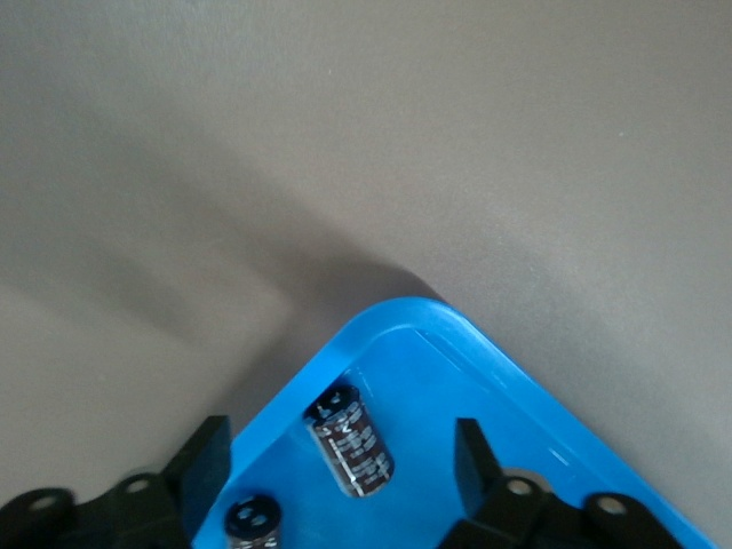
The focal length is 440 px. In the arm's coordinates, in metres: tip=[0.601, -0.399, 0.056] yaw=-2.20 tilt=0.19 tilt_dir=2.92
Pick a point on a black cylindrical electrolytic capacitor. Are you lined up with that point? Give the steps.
Black cylindrical electrolytic capacitor: pixel (341, 428)
Where the gripper would land: (339, 387)
Offset right in the picture ≈ -0.001 m
Offset up in the picture ≈ -0.014 m
Picture right, in the arm's axes = (cos(yaw), sin(yaw)) = (cos(-2.20), sin(-2.20)) = (-0.589, -0.808)
Picture up, in the arm's axes = (-sin(yaw), cos(yaw)) = (0.808, -0.589)
Move = offset right × picture right + offset up × picture up = -0.001 × (-0.589, -0.808) + (-0.014) × (0.808, -0.589) = (-0.011, 0.009) m
Goal = tip + move = (0.601, -0.399) + (-0.011, 0.009) = (0.590, -0.390) m
Length of the move = √((-0.011)² + 0.009²) = 0.014 m
Lined up (within 0.02 m)? 0.014 < 0.02, so yes
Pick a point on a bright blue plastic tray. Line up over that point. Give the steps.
Bright blue plastic tray: pixel (426, 371)
Where the gripper would land: (339, 387)
Offset right in the picture ≈ 0.043 m
Offset up in the picture ≈ -0.002 m
Picture right, in the arm's axes = (cos(yaw), sin(yaw)) = (cos(-2.20), sin(-2.20)) = (-0.589, -0.808)
Picture up, in the arm's axes = (-sin(yaw), cos(yaw)) = (0.808, -0.589)
Move = offset right × picture right + offset up × picture up = 0.043 × (-0.589, -0.808) + (-0.002) × (0.808, -0.589) = (-0.027, -0.034) m
Goal = tip + move = (0.601, -0.399) + (-0.027, -0.034) = (0.574, -0.433) m
Length of the move = √((-0.027)² + (-0.034)²) = 0.043 m
Lined up already (within 0.02 m)? 0.043 ≥ 0.02, so no
